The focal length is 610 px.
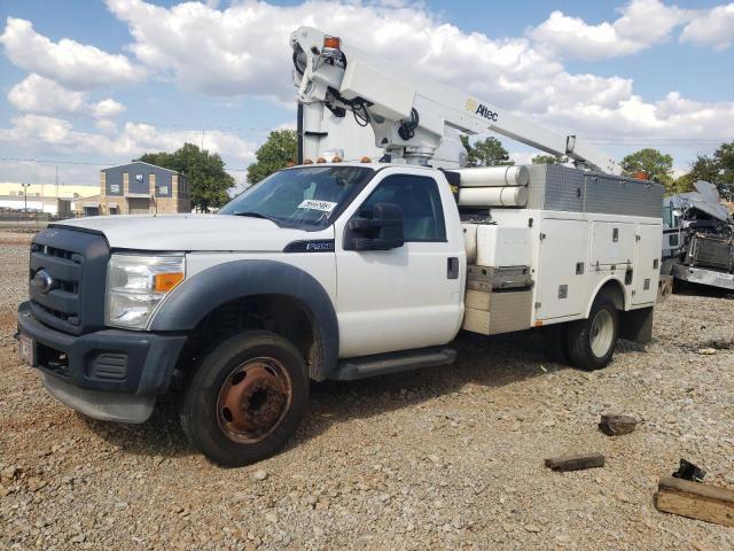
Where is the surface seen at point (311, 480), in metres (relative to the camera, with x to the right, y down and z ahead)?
(-0.34, 1.26, 3.77)

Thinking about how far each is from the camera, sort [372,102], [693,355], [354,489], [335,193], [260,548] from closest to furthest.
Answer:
1. [260,548]
2. [354,489]
3. [335,193]
4. [372,102]
5. [693,355]

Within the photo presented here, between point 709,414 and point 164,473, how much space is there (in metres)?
4.48

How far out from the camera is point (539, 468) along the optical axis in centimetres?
410

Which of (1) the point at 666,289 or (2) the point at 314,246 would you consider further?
(1) the point at 666,289

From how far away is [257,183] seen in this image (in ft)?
18.2

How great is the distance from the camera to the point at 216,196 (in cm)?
7094

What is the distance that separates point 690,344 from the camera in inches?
327

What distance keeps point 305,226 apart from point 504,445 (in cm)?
214

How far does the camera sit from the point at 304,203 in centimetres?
473

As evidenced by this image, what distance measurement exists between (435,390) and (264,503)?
2495mm

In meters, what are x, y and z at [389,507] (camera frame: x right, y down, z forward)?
(0.13, 1.32, 3.48)

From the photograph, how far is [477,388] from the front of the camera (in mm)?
5801

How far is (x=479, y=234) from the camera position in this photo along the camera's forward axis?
5.39 metres

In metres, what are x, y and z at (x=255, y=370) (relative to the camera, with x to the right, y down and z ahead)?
(-0.72, 0.61, 3.94)

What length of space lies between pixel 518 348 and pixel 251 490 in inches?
181

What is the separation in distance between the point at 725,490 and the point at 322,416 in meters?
2.76

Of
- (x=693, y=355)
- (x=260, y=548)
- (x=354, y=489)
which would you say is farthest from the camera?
(x=693, y=355)

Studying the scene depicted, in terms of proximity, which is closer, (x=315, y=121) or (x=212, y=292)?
(x=212, y=292)

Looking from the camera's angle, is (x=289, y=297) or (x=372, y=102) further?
(x=372, y=102)

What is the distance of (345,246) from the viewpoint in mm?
4418

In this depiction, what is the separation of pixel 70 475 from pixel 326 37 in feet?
14.5

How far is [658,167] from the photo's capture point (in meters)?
42.9
